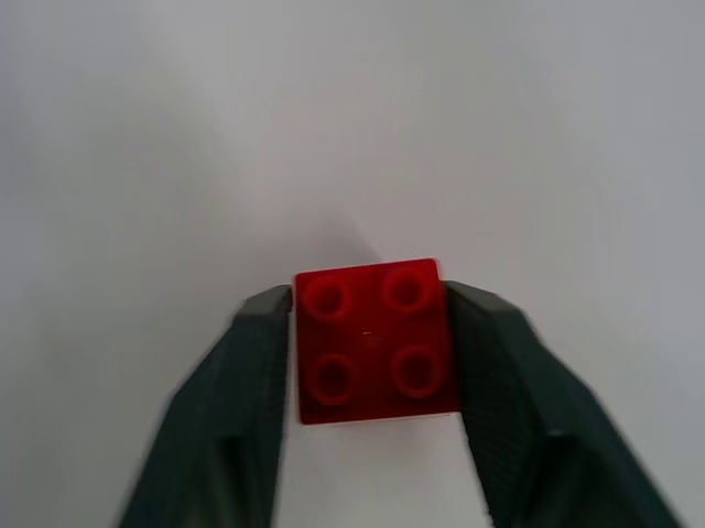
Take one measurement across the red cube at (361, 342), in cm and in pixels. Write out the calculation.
True size ≈ 3.1 cm
Endpoints: (296, 348), (451, 334)
Size in the image = sqrt((451 - 296)^2 + (348 - 334)^2) = 156 px
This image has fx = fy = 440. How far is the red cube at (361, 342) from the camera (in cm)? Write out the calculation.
Depth = focal length * true size / size in the image = 440 * 3.1 / 156 = 8.7 cm
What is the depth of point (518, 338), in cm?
6.8
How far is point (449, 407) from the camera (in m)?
0.08
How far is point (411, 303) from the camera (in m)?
0.09
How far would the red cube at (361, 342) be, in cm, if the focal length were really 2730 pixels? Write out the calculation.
Depth = focal length * true size / size in the image = 2730 * 3.1 / 156 = 54.2 cm
